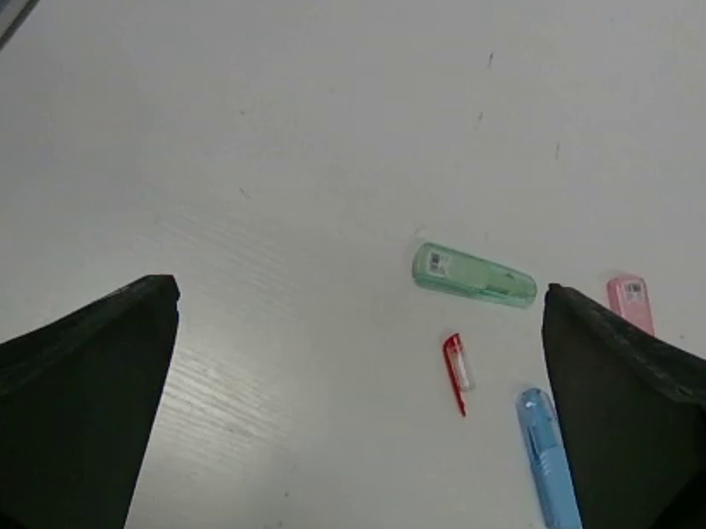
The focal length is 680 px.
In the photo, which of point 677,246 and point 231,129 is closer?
point 231,129

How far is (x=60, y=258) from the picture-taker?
393mm

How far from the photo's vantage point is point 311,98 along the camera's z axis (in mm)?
459

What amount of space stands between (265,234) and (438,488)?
185mm

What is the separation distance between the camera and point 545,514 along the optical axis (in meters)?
0.406

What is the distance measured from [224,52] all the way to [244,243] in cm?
13.7

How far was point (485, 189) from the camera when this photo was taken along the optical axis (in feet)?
1.534

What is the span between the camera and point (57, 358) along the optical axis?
0.100m

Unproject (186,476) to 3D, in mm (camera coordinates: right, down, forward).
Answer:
(-90, 114, 376)

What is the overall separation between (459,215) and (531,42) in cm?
16.8

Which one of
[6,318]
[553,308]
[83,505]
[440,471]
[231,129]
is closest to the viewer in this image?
[83,505]

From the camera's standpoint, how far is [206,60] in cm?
45.0

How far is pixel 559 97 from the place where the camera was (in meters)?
0.506

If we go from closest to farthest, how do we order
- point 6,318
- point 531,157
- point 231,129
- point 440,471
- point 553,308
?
1. point 553,308
2. point 6,318
3. point 440,471
4. point 231,129
5. point 531,157

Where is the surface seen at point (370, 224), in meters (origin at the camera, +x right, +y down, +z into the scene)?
(0.012, -0.027, 0.441)

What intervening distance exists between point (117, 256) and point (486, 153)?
256 millimetres

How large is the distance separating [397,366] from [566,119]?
0.769 feet

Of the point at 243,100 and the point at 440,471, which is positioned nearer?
the point at 440,471

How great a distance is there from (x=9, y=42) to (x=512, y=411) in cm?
39.4

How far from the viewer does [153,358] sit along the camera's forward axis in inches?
5.53

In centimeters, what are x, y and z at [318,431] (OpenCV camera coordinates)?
(-1.9, 9.6, 39.8)

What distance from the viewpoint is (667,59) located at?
54.4 centimetres

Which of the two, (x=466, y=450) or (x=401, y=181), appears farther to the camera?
(x=401, y=181)
